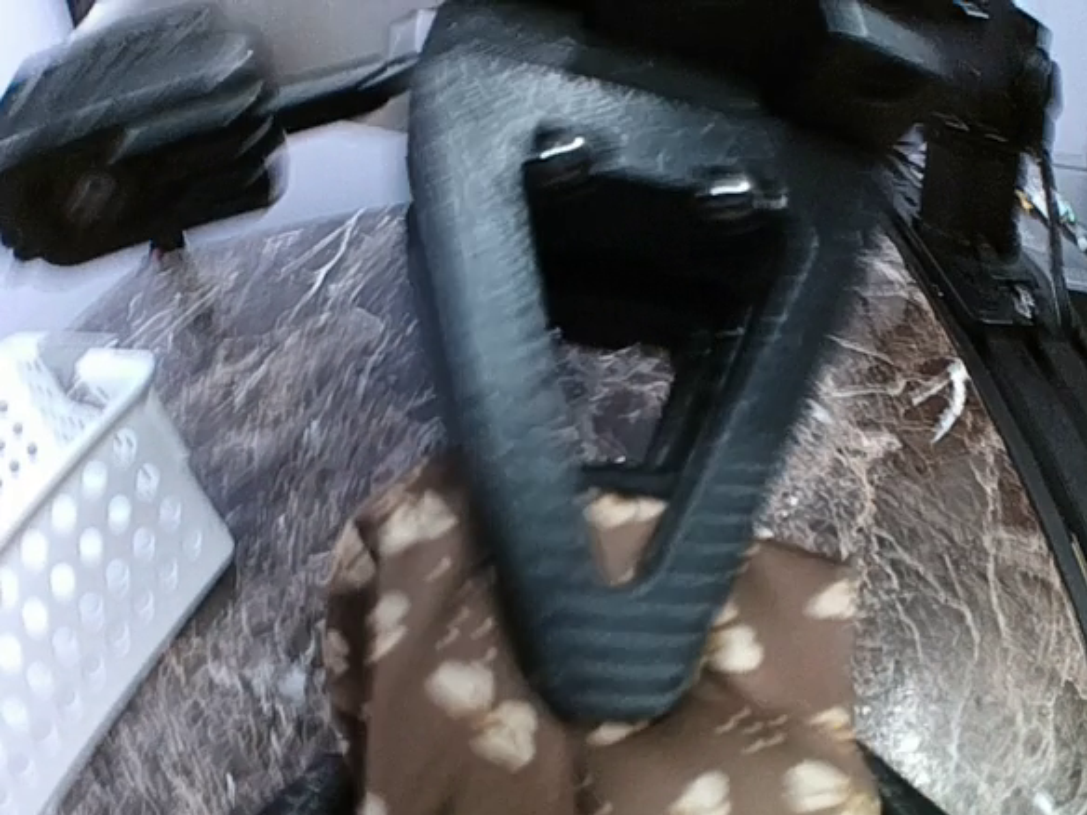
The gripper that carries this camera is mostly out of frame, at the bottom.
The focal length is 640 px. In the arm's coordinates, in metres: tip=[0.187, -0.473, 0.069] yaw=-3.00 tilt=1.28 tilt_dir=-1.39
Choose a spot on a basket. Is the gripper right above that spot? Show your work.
Basket: at (114, 540)
Where the gripper would land: (594, 788)
Error right in the picture ≈ -0.153 m
Error up in the picture ≈ 0.072 m
Picture right, in the arm's axes = (cos(yaw), sin(yaw)) = (cos(-3.00), sin(-3.00)) = (-0.990, -0.141)
Picture up, in the arm's axes = (-sin(yaw), cos(yaw)) = (0.141, -0.990)
Move = error right × picture right + error up × picture up = -0.153 × (-0.990, -0.141) + 0.072 × (0.141, -0.990) = (0.162, -0.050) m
Target = tip + move = (0.187, -0.473) + (0.162, -0.050) = (0.349, -0.523) m
Distance to move = √(0.162² + (-0.050)²) = 0.170 m
Lined up (within 0.02 m)? 0.170 ≥ 0.02, so no
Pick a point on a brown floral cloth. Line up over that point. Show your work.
Brown floral cloth: at (741, 791)
Where the gripper would land: (594, 788)
Error right in the picture ≈ 0.019 m
Error up in the picture ≈ -0.015 m
Picture right, in the arm's axes = (cos(yaw), sin(yaw)) = (cos(-3.00), sin(-3.00)) = (-0.990, -0.141)
Picture up, in the arm's axes = (-sin(yaw), cos(yaw)) = (0.141, -0.990)
Move = error right × picture right + error up × picture up = 0.019 × (-0.990, -0.141) + (-0.015) × (0.141, -0.990) = (-0.021, 0.012) m
Target = tip + move = (0.187, -0.473) + (-0.021, 0.012) = (0.166, -0.461) m
Distance to move = √((-0.021)² + 0.012²) = 0.024 m
Lined up already (within 0.02 m)? 0.024 ≥ 0.02, so no
